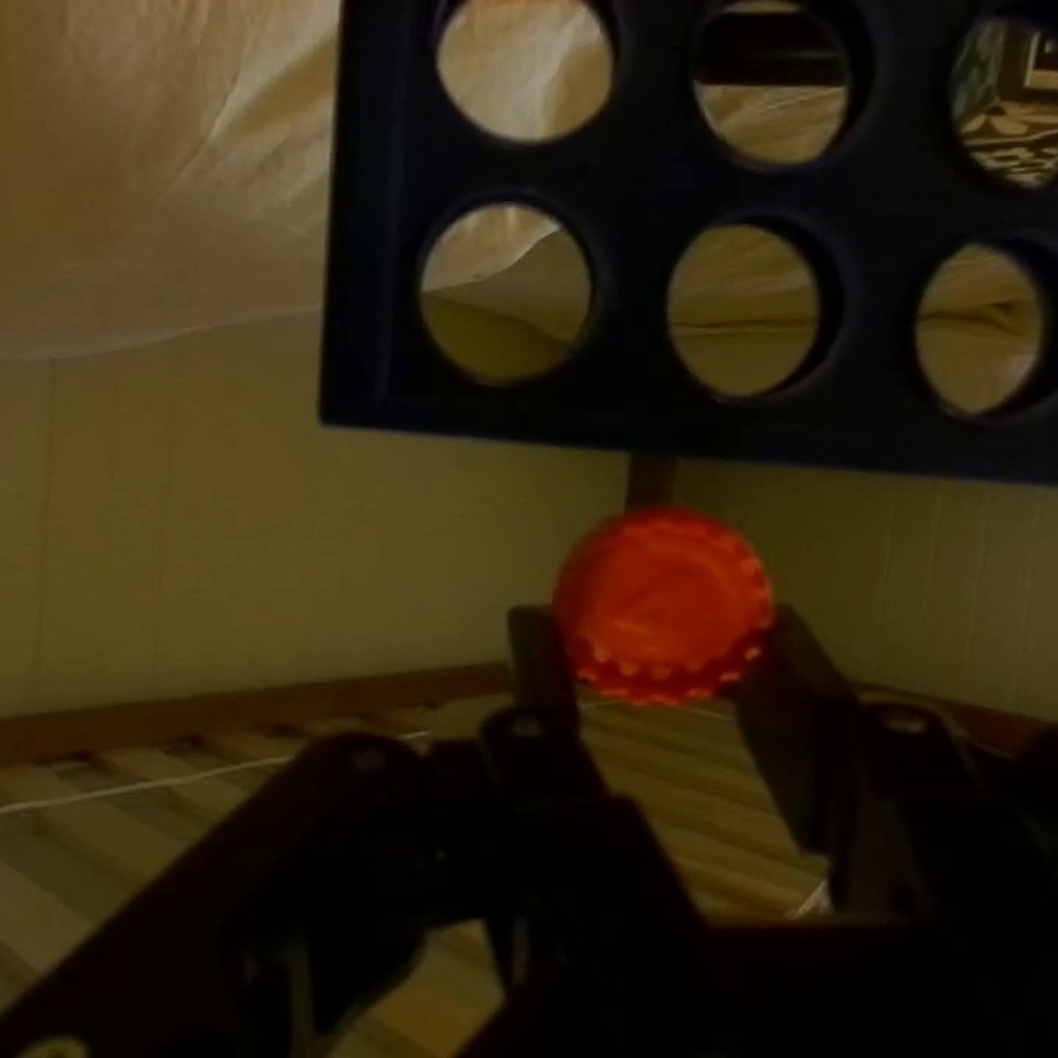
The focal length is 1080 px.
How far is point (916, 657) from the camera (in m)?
1.753
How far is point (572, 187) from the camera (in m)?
0.146
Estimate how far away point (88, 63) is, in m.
0.379
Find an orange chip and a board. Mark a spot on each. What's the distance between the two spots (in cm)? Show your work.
Orange chip: at (666, 600), depth: about 16.0 cm
Board: at (880, 206), depth: about 14.6 cm
Difference across the image: about 6.0 cm
Depth difference = 16.0 - 14.6 = 1.4 cm
Straight-line distance = sqrt(difference across the image^2 + depth difference^2) = sqrt(6.0^2 + 1.4^2) = 6.2 cm
